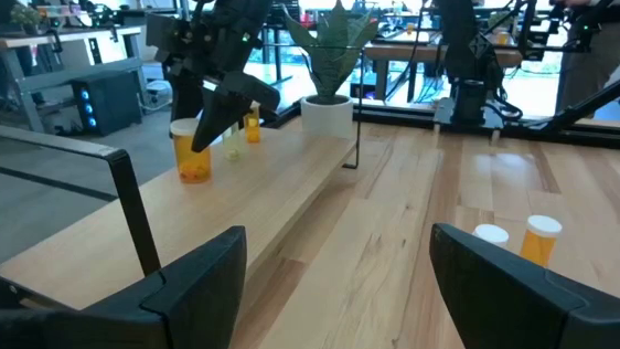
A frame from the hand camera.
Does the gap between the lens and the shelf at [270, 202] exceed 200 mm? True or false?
True.

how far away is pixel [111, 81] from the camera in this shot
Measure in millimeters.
3119 mm.

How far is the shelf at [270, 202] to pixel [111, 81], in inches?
131.2 in.

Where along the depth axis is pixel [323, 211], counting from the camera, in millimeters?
454 mm.

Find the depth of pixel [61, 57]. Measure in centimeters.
309.7 cm.

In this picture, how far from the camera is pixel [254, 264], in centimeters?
29.9 cm.

